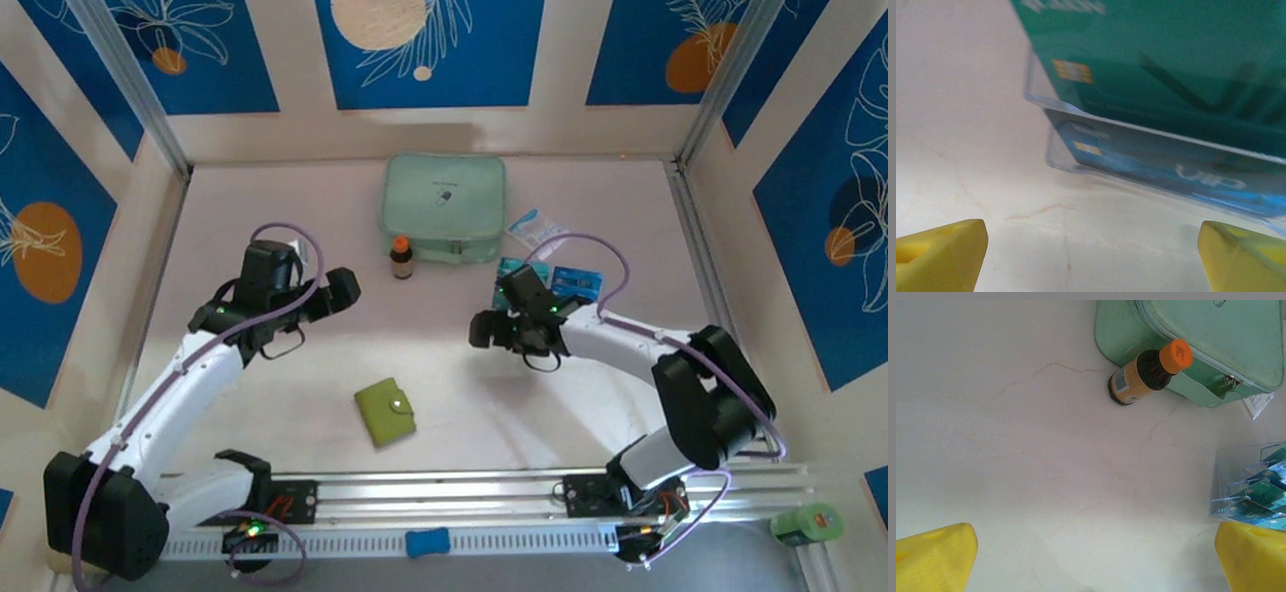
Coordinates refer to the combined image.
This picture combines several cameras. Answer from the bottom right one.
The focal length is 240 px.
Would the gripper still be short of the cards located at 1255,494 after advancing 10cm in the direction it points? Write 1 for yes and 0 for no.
1

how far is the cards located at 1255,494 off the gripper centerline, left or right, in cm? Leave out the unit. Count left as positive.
-21.9

